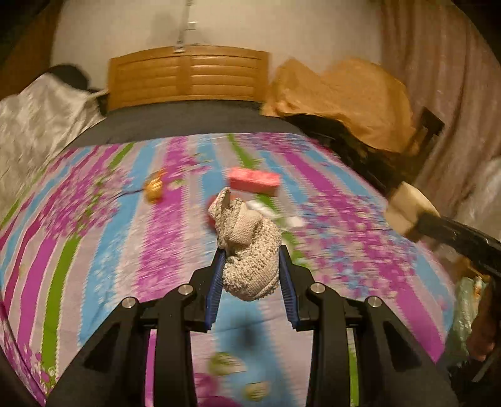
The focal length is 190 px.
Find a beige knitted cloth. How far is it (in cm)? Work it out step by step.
Location: (251, 239)
Endpoints: (220, 247), (280, 235)
Apparent size = sqrt((280 - 220)^2 + (247 - 235)^2) = 61 px
True size ≈ 3.7 cm
Depth = focal length * true size / apparent size = 190 * 3.7 / 61 = 11.5 cm
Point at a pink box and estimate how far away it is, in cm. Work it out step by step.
Location: (256, 181)
Endpoints: (227, 176), (279, 185)
Apparent size = sqrt((279 - 227)^2 + (185 - 176)^2) = 53 px
True size ≈ 13.5 cm
Depth = focal length * true size / apparent size = 190 * 13.5 / 53 = 48.4 cm
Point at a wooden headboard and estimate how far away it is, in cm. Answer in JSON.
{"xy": [206, 72], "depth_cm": 135.5}
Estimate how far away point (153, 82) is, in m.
1.26
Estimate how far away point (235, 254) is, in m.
0.11
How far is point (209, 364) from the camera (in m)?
0.18
